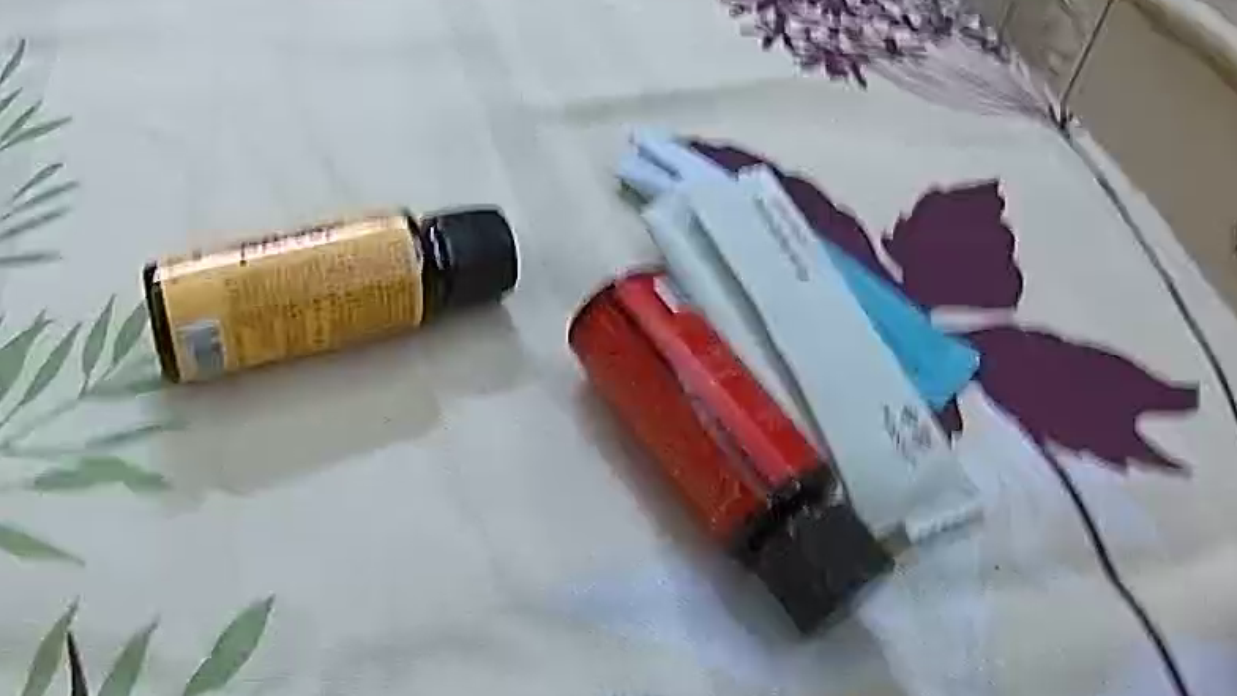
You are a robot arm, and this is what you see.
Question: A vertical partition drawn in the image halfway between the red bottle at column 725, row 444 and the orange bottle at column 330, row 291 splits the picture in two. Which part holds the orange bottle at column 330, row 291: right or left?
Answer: Left.

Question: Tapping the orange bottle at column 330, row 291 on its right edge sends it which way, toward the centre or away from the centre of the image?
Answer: Away from the centre.

